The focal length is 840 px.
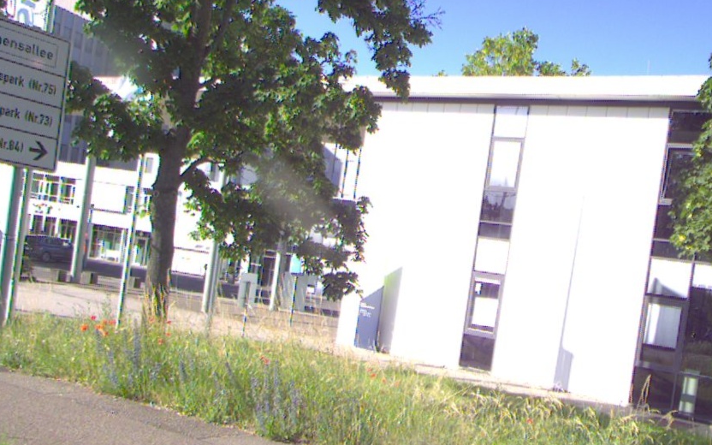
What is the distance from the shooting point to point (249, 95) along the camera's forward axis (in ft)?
46.3

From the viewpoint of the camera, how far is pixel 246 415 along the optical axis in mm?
8454

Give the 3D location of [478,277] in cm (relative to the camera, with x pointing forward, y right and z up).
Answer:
(2446, 361, -154)

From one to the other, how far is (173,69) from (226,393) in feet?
26.4

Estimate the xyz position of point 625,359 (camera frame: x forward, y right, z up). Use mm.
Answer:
(21202, 7056, -3429)

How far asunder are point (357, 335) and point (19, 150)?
15.7 meters

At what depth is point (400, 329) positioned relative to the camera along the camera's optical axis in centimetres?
2609

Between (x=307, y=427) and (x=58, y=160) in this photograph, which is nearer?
(x=307, y=427)

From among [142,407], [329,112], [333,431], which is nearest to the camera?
[333,431]

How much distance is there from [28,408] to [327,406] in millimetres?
2697

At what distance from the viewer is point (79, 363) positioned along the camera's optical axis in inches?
402

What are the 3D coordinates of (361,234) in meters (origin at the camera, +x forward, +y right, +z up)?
(15.73, 0.14, -0.23)

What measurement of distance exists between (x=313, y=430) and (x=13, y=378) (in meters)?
4.00

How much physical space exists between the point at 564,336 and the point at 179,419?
52.1ft

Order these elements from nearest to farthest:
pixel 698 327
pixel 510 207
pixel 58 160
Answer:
pixel 58 160, pixel 698 327, pixel 510 207

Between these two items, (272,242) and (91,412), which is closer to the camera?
(91,412)

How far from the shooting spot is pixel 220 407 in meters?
8.54

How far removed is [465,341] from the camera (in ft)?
81.0

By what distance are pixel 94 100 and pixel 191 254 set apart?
61364 mm

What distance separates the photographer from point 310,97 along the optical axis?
13.7 meters

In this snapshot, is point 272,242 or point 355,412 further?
point 272,242

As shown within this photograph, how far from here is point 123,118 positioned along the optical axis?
14712 mm

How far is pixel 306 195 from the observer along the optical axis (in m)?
15.9
